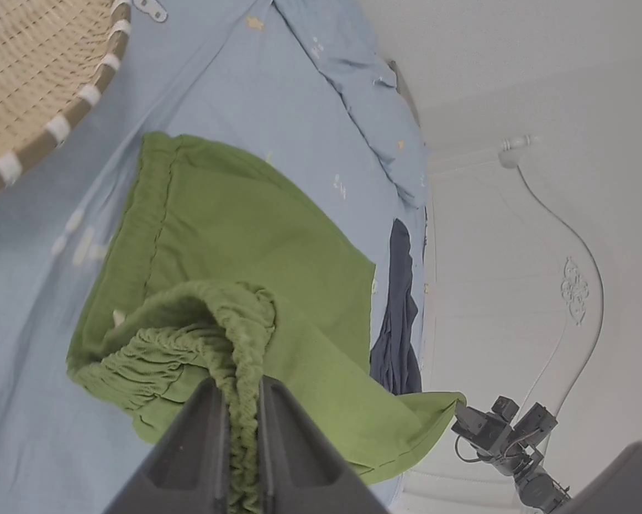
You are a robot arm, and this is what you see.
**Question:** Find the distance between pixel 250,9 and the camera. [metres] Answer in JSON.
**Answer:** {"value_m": 0.330}

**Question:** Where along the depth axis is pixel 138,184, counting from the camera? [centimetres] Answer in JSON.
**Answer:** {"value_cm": 16.8}

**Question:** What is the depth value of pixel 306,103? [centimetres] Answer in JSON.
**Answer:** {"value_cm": 43.8}

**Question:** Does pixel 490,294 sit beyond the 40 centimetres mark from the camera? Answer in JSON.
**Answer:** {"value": true}

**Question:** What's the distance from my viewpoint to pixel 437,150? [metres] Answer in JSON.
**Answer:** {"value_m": 1.494}

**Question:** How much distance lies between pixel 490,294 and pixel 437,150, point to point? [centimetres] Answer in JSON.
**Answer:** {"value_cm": 84.4}

